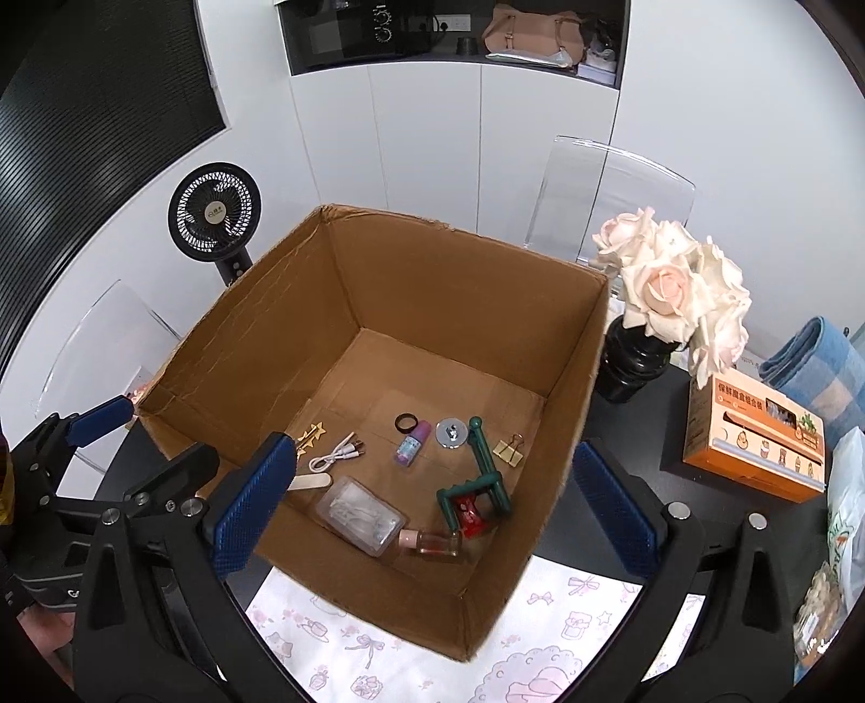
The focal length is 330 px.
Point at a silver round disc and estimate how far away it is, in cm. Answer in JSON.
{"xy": [452, 433], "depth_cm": 38.2}
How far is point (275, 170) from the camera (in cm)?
123.3
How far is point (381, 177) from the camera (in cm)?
129.3
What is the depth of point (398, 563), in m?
0.298
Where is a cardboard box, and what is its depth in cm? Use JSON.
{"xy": [367, 318], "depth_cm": 45.7}
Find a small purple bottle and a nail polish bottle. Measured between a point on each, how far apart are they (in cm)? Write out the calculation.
Small purple bottle: pixel (412, 443), depth: about 36.1 cm
Nail polish bottle: pixel (425, 543), depth: about 30.1 cm
Offset in the image plane: about 9.7 cm
Depth offset = 36.1 - 30.1 = 6.0 cm
Total distance = sqrt(offset in the image plane^2 + depth offset^2) = sqrt(9.7^2 + 6.0^2) = 11.4 cm
